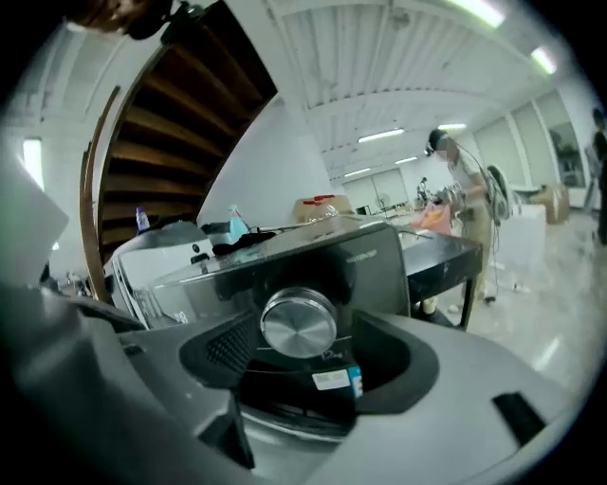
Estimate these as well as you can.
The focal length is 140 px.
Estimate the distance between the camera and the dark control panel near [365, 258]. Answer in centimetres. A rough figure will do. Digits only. 11
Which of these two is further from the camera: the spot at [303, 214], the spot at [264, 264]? spot at [303, 214]
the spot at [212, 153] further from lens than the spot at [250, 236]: Yes.
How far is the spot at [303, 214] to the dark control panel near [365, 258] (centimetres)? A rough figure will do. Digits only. 130
